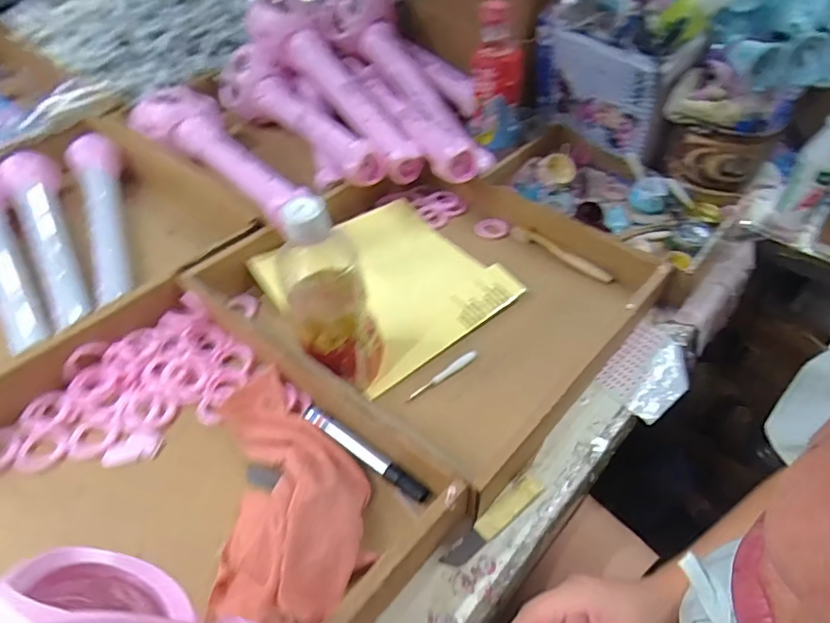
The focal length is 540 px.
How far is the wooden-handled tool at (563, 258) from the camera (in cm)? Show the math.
Edges: (512, 228), (612, 282)
True size across the view ≈ 13.8 cm
Apparent size = √((612 − 512)² + (282 − 228)²) = 114 px
Distance = focal length × true size / apparent size = 540 × 13.8 / 114 = 65.4 cm
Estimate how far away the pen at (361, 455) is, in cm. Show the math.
Edges: (305, 408), (428, 500)
True size across the view ≈ 13.2 cm
Apparent size = √((428 − 305)² + (500 − 408)²) = 154 px
Distance = focal length × true size / apparent size = 540 × 13.2 / 154 = 46.3 cm
